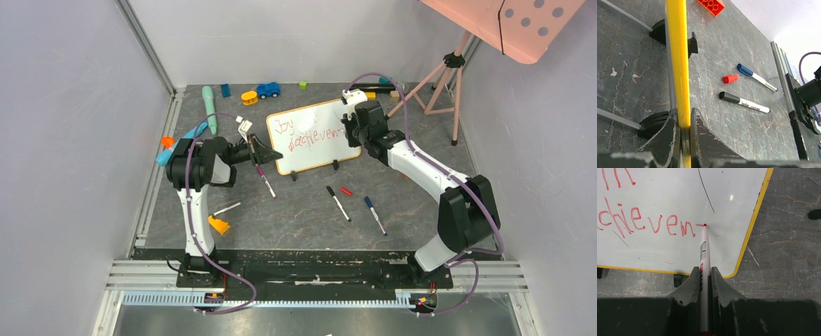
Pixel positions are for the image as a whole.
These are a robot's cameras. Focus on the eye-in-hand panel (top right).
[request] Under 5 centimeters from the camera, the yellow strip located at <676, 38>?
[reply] No.
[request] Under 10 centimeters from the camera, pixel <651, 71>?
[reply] No.
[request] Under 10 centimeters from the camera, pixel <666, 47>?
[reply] No.
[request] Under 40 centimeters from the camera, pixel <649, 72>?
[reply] Yes.
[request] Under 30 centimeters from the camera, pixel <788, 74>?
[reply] No.
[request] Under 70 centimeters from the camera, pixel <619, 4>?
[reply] Yes.
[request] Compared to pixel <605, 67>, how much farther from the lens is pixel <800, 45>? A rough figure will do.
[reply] Approx. 66 centimeters.
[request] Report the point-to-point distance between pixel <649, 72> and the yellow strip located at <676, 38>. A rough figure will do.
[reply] Approx. 19 centimeters.
